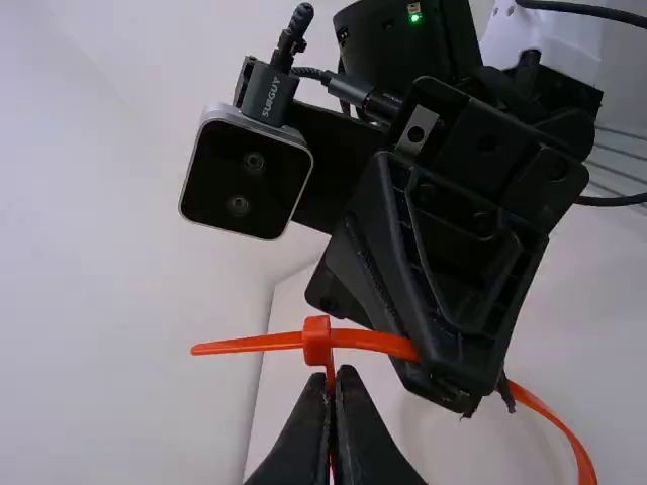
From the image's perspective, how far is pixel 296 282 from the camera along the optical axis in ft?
3.294

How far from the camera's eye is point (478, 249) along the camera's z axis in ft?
0.414

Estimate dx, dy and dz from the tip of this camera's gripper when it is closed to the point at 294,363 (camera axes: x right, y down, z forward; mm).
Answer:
(-70, 180, 631)

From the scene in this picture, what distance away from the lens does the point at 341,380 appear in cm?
8.3

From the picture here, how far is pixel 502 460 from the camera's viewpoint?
1.274ft

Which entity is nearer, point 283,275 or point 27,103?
point 27,103

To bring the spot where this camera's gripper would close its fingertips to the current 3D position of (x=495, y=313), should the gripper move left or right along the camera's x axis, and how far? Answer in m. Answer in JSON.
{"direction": "right", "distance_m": 0.041}

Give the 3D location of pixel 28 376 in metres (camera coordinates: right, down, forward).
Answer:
(-0.306, 0.131, 0.394)

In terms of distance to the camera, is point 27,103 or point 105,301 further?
point 27,103

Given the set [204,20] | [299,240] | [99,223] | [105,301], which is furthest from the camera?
[299,240]

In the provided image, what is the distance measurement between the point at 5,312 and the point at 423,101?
47.6cm

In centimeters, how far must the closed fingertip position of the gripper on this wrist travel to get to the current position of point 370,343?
1.9

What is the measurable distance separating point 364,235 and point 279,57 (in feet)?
0.228

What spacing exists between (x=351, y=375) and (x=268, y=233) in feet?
0.273

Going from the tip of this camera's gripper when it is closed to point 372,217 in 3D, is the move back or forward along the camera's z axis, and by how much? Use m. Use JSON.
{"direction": "forward", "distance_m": 0.028}

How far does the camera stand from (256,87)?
0.137 m

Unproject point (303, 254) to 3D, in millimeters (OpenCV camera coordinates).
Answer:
(-73, 20, 1013)

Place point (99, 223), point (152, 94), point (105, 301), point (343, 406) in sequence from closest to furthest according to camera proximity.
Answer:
point (343, 406)
point (105, 301)
point (99, 223)
point (152, 94)

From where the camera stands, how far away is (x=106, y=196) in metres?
0.652

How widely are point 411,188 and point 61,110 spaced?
0.759 meters

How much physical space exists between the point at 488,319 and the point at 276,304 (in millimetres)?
893

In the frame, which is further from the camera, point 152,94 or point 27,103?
point 152,94

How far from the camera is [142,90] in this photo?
2.718 ft

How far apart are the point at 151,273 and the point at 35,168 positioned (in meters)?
0.218

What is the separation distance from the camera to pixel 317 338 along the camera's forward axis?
0.080 m

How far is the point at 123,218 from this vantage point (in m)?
0.659

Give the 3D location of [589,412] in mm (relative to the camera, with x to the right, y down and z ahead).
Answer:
(252, 163, 382)
